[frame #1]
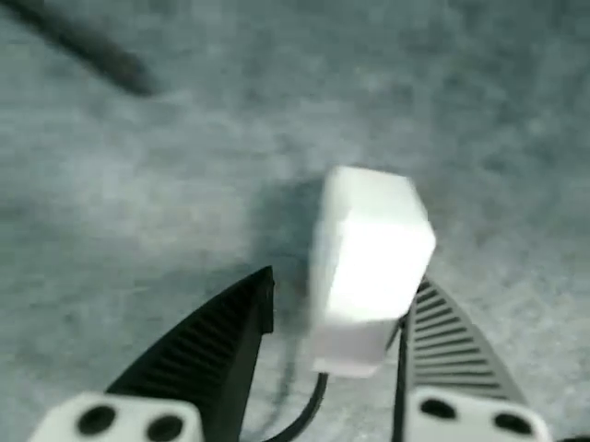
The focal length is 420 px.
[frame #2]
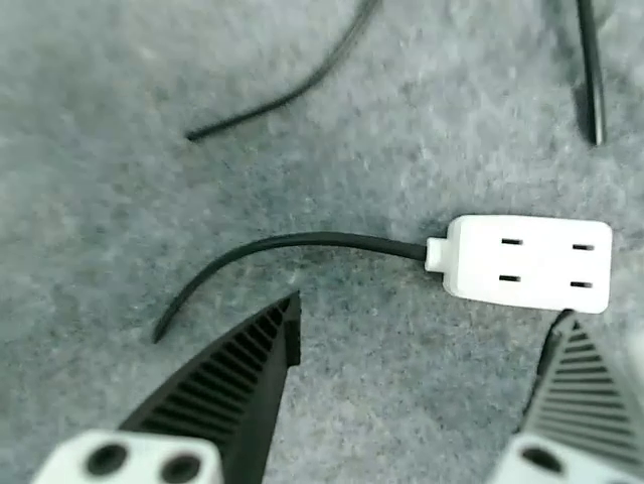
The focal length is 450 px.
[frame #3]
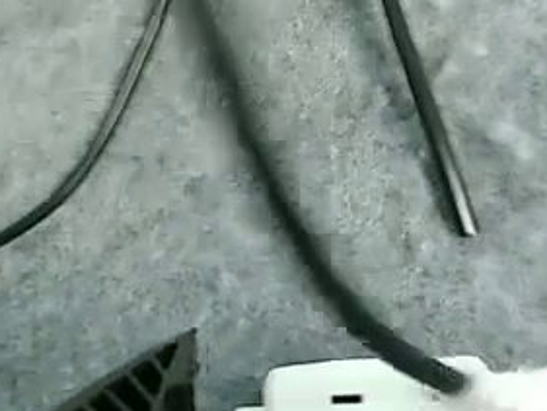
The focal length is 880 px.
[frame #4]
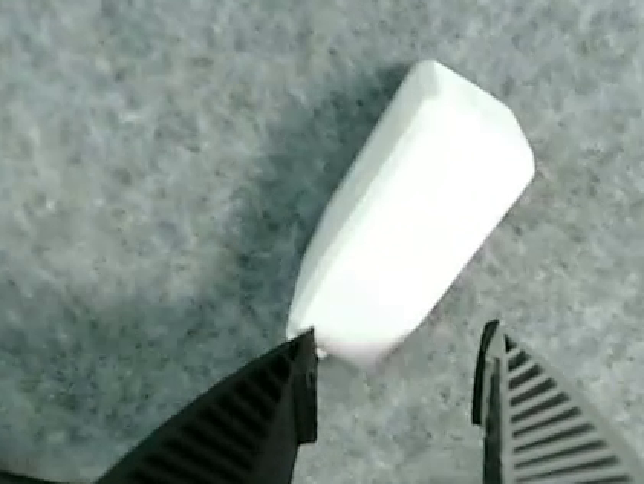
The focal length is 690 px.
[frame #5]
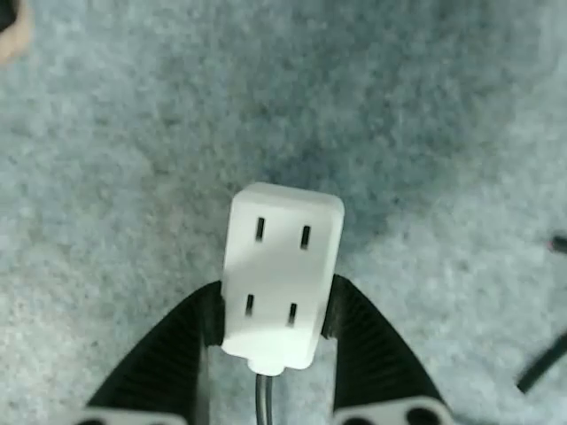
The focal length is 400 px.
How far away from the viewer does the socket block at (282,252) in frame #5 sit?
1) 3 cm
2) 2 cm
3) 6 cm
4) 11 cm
4
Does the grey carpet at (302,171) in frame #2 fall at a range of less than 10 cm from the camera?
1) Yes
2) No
2
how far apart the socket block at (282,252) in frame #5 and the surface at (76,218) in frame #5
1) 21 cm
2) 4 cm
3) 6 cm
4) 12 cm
3
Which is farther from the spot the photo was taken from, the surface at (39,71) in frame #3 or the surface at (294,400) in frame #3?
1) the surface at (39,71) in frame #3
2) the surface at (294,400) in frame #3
1
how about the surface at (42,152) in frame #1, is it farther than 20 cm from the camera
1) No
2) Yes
1
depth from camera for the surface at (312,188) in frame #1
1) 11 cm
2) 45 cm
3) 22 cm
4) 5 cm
1
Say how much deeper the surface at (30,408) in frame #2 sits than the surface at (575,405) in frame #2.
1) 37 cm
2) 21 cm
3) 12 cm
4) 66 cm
3
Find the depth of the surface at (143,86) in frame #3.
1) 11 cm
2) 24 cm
2
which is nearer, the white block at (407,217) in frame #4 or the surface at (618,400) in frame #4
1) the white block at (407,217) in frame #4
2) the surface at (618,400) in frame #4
1
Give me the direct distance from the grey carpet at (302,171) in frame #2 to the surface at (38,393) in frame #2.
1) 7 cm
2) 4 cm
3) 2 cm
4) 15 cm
4
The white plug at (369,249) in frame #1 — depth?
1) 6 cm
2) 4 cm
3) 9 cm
3
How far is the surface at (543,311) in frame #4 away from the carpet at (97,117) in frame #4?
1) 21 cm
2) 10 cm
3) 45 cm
2
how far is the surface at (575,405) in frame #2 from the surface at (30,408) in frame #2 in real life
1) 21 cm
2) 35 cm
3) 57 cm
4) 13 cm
1
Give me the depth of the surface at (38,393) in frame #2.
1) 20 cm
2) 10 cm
1
